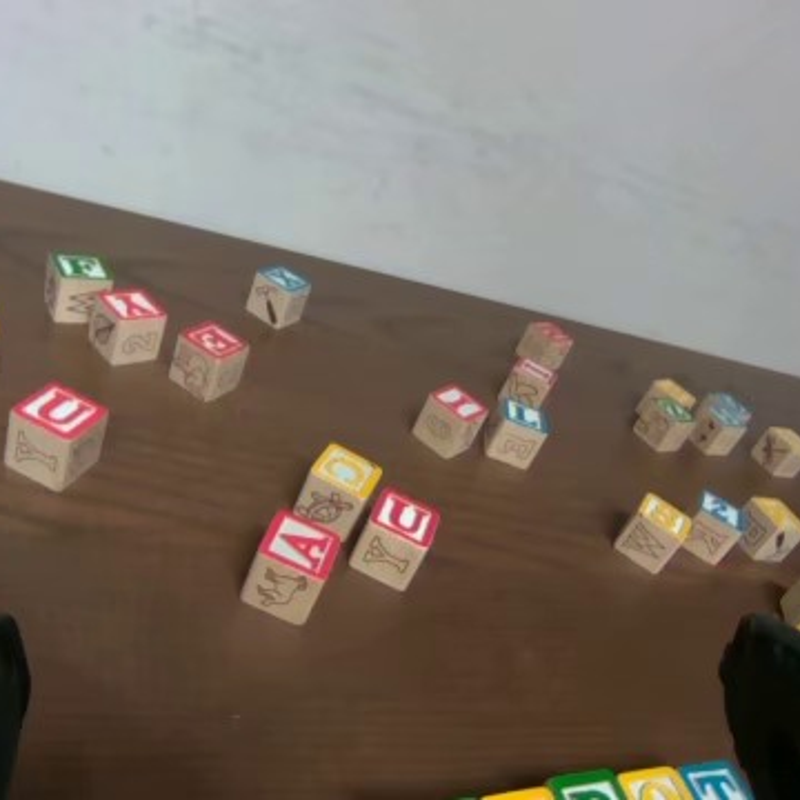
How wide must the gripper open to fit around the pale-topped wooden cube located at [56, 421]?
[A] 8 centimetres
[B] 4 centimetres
[B] 4 centimetres
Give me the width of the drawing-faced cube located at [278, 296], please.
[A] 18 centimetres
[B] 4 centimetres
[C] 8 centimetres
[B] 4 centimetres
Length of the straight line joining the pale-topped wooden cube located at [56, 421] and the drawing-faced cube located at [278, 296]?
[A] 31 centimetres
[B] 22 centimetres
[B] 22 centimetres
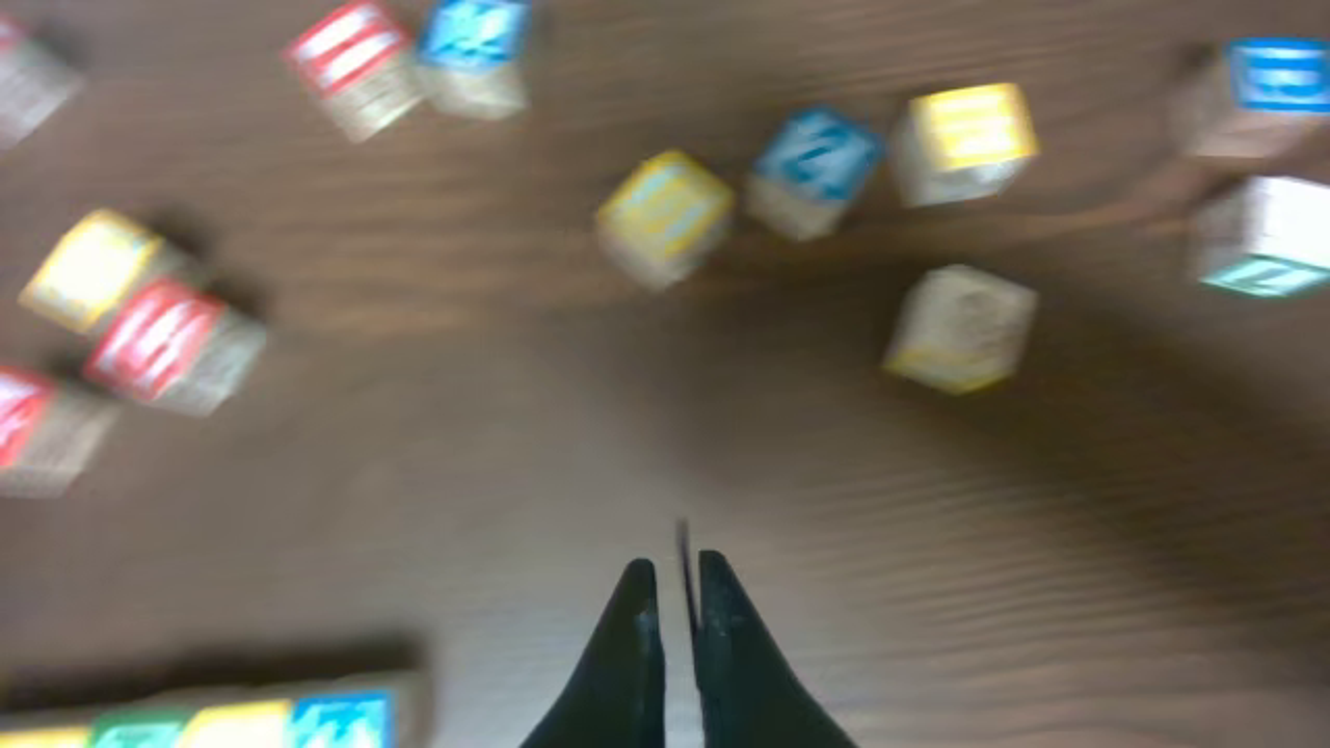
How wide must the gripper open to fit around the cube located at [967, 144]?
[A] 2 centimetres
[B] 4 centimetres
[B] 4 centimetres
